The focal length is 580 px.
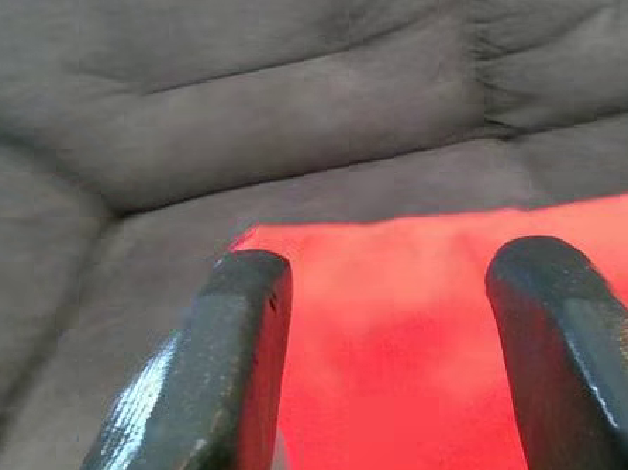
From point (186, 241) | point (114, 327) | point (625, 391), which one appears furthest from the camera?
point (186, 241)

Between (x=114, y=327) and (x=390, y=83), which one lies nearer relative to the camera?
(x=114, y=327)

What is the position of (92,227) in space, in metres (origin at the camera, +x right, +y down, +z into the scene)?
(-0.242, -0.008, 0.648)

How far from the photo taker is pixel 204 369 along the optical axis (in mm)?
63

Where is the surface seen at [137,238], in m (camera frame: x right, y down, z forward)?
(-0.187, 0.004, 0.628)

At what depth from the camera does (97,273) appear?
1.959 ft

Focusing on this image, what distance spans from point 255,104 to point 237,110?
20 mm

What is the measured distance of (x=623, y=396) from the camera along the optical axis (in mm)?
58

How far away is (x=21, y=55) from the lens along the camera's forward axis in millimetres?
600

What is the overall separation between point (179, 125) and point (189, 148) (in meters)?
0.03

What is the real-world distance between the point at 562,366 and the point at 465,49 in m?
0.60

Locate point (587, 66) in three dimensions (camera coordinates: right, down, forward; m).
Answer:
(0.294, -0.181, 0.596)

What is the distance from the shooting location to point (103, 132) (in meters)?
0.63

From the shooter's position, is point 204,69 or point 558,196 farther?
point 204,69

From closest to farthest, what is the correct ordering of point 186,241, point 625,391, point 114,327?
point 625,391, point 114,327, point 186,241

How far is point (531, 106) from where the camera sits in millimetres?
625

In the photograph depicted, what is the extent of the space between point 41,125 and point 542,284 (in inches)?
25.22

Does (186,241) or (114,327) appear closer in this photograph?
(114,327)

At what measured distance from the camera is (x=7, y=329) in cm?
50.4

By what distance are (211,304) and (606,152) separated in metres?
0.58

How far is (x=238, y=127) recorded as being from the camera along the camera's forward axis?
0.62 metres

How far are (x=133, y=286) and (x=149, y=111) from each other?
191 mm

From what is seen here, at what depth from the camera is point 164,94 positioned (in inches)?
24.30
